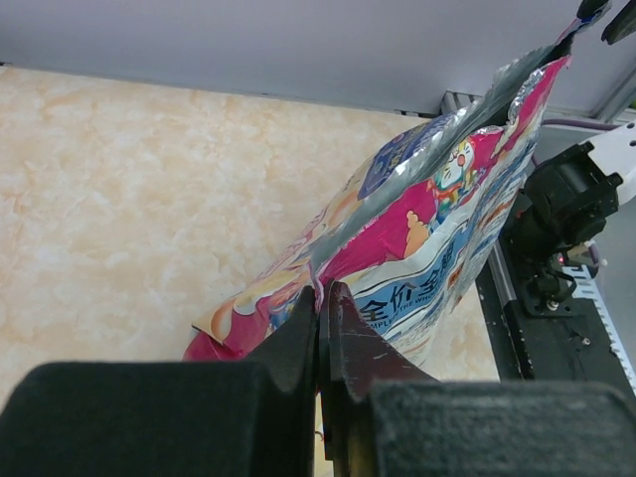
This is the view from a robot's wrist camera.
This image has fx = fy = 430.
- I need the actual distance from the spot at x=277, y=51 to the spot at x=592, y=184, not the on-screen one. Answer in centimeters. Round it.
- 48cm.
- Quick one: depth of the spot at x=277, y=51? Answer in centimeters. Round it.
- 67cm.
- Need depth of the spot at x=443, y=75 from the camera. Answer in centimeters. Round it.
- 71cm.
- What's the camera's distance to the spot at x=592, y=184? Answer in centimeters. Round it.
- 42cm.
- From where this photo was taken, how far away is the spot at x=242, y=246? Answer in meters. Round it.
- 0.49m.
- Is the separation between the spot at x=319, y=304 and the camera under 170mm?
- Yes.
